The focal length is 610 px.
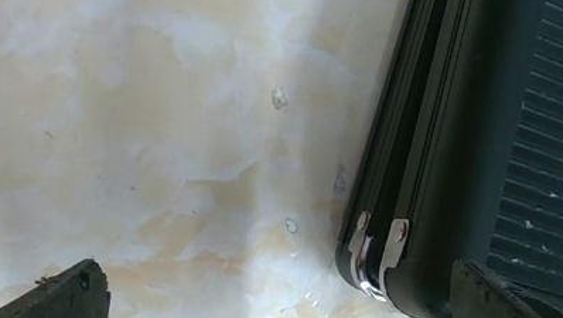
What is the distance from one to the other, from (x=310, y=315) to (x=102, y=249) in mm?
81

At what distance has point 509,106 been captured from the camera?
0.542 ft

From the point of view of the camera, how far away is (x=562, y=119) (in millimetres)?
170

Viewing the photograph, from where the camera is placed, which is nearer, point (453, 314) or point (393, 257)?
point (453, 314)

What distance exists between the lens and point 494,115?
0.538ft

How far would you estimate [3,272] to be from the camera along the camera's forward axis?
20.5 centimetres

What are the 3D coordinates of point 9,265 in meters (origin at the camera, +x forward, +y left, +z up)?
(0.206, 0.093, -0.036)

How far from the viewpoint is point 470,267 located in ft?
0.45

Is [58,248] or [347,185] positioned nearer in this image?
[58,248]

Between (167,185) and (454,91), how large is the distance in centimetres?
10.5

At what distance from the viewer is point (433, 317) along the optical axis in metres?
0.16

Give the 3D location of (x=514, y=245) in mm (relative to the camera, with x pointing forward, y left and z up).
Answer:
(164, -63, -23)

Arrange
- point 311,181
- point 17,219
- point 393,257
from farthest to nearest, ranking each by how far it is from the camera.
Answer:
1. point 311,181
2. point 17,219
3. point 393,257

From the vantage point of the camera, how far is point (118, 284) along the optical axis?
214mm

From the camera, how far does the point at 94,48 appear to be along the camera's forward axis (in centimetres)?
21.3

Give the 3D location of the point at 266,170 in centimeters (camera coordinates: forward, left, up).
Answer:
(22.6, 0.6, -0.4)

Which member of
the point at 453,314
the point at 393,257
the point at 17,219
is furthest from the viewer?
the point at 17,219

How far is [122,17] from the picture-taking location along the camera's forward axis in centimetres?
21.5

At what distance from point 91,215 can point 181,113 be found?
48 mm

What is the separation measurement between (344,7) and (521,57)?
8.3 cm

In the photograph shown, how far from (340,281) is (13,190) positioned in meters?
0.12

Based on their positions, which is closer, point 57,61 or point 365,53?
point 57,61

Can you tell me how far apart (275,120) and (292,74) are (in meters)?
0.02
